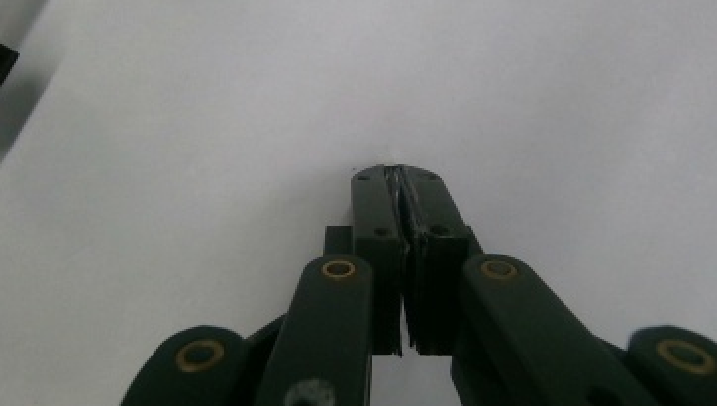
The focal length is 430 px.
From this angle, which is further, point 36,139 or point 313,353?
point 36,139

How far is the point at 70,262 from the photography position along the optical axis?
0.335ft

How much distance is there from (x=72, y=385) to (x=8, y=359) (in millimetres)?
16

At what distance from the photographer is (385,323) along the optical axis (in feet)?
0.27

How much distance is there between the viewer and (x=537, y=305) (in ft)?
0.21

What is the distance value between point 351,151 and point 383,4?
4.0 cm

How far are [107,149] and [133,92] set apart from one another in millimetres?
15

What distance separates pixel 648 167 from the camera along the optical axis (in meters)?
0.12

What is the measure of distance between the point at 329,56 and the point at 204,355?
0.263ft

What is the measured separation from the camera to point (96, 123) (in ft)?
0.34

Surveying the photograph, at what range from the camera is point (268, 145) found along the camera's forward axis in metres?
0.11

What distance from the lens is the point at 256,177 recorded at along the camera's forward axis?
109mm

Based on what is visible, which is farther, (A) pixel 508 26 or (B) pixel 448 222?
(A) pixel 508 26

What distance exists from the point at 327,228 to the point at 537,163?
63 mm

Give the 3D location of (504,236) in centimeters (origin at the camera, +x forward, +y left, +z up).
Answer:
(11.8, -4.0, -0.9)

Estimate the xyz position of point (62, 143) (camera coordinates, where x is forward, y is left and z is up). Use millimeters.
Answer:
(102, 72, 14)

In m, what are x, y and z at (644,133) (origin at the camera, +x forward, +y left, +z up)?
(0.124, -0.082, 0.020)

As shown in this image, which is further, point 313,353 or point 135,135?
point 135,135

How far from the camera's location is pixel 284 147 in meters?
0.11

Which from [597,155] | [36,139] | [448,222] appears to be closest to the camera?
[448,222]

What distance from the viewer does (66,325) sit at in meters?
0.10

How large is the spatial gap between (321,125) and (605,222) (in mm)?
84

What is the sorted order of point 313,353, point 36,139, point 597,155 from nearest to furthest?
point 313,353 < point 36,139 < point 597,155
